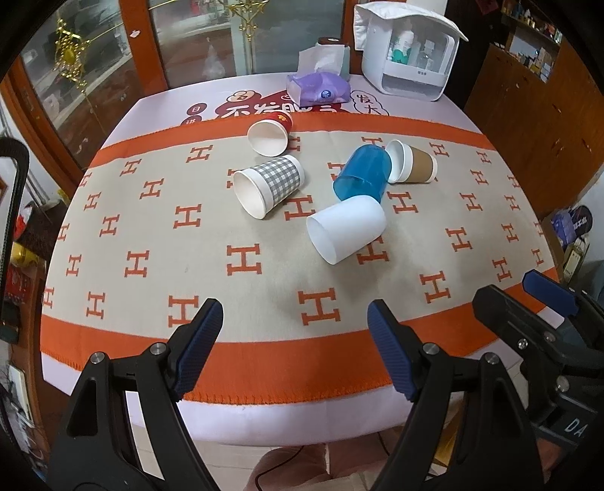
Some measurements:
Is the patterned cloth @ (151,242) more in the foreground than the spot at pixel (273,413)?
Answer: No
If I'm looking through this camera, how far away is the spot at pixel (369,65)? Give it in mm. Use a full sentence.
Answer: Looking through the camera, the spot at pixel (369,65) is about 539 millimetres away.
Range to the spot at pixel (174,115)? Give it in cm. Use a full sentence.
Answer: The camera is separated from the spot at pixel (174,115) by 50.2 centimetres.
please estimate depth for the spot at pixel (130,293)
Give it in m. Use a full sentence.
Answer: The camera sees the spot at pixel (130,293) at a depth of 0.278 metres.
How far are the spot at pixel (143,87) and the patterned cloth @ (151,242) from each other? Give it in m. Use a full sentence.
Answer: In the real scene, the spot at pixel (143,87) and the patterned cloth @ (151,242) are separated by 0.679 metres, point to point.
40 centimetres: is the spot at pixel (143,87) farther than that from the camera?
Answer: Yes
